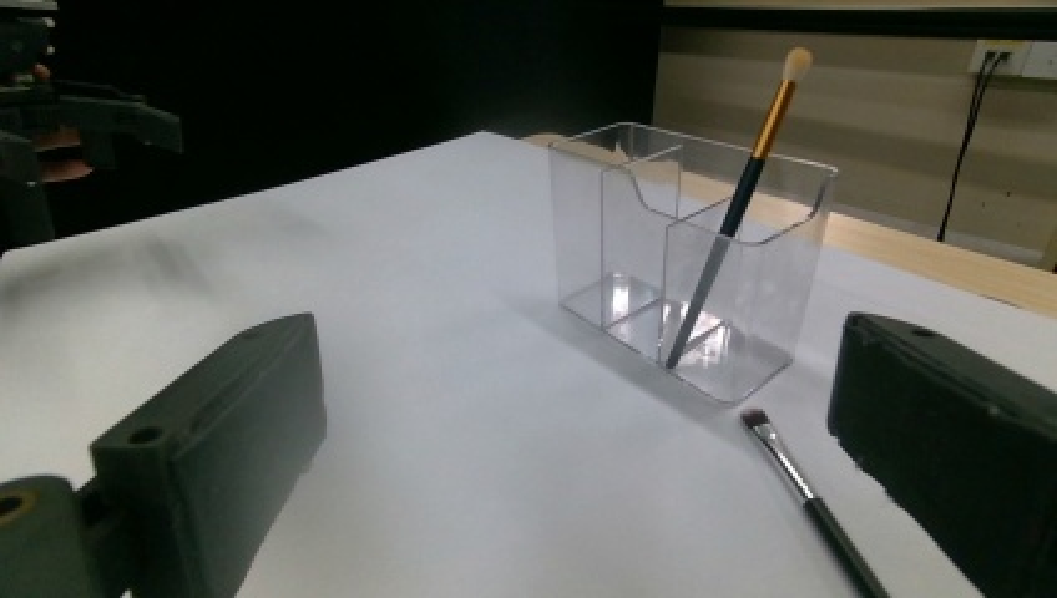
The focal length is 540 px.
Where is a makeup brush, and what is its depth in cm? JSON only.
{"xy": [759, 422], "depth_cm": 23.5}
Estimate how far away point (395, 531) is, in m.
0.21
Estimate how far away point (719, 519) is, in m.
0.20
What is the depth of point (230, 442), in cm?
6.2
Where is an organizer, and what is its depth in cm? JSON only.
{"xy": [614, 232], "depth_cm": 26.4}
